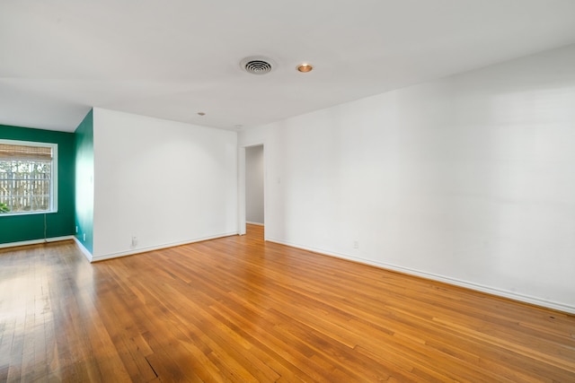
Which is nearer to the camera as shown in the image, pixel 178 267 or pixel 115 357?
pixel 115 357

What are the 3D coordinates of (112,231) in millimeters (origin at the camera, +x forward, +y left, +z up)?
(4062, 3013, -697)

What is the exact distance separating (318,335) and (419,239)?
79.2 inches

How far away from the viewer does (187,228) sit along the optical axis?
503cm

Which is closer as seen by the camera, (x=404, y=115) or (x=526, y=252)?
(x=526, y=252)

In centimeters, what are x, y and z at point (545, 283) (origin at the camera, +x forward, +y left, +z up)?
(238, -261, -94)

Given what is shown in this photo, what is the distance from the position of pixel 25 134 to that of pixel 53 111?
1.96 meters

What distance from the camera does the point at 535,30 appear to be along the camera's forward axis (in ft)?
6.68

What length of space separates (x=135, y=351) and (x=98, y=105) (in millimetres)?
3752

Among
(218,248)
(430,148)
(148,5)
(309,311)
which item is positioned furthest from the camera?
(218,248)

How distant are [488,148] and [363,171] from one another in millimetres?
1520

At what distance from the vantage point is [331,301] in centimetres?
255

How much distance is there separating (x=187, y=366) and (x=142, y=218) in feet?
11.4

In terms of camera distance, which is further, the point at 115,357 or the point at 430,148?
the point at 430,148

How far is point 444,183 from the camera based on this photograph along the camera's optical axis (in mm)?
2957

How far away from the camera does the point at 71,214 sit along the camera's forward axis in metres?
5.65

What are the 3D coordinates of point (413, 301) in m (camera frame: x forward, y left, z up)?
(2.53, -1.36, -1.19)

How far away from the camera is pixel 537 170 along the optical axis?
95.2 inches

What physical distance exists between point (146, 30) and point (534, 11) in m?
3.05

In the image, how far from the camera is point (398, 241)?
3.36m

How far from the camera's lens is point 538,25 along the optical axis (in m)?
1.98

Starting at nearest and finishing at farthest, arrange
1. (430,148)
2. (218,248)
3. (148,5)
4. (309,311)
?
1. (148,5)
2. (309,311)
3. (430,148)
4. (218,248)

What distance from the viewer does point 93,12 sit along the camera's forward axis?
1.72m
